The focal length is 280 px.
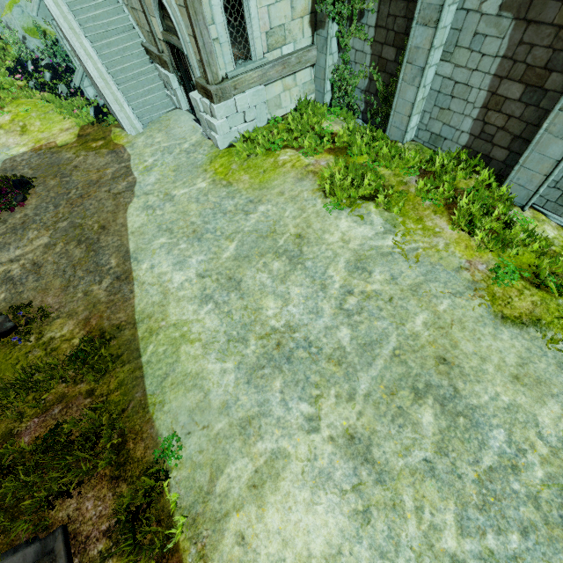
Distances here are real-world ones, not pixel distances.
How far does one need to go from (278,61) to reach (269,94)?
3.15 ft

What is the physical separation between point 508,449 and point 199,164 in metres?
10.5

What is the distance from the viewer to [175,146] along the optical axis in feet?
34.7

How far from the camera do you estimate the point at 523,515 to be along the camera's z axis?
3703 mm

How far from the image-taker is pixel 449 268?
5.90 m

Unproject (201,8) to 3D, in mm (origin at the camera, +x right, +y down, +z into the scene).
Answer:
(-2071, -7027, 7242)

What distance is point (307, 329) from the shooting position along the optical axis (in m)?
5.83

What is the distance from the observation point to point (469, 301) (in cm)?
545

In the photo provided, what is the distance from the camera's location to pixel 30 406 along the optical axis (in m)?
5.48

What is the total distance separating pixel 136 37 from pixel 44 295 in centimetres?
1146

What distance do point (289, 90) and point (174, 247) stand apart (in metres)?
7.06

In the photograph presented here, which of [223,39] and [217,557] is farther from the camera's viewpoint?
[223,39]

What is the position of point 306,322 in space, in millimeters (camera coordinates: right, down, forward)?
(528, 862, 5934)

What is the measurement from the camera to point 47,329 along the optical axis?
22.1 feet

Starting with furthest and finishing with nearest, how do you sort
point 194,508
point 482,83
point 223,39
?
point 223,39, point 482,83, point 194,508

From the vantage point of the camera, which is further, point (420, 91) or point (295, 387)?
point (420, 91)

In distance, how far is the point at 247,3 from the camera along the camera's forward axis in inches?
306

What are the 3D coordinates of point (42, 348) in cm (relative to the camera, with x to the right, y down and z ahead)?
(-542, 153, 638)

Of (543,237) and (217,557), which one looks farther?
(543,237)

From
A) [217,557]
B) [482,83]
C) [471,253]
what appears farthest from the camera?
[482,83]

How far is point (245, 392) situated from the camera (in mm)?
5312

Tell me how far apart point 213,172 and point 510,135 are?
8.15 meters

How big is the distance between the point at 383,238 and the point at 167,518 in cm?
666
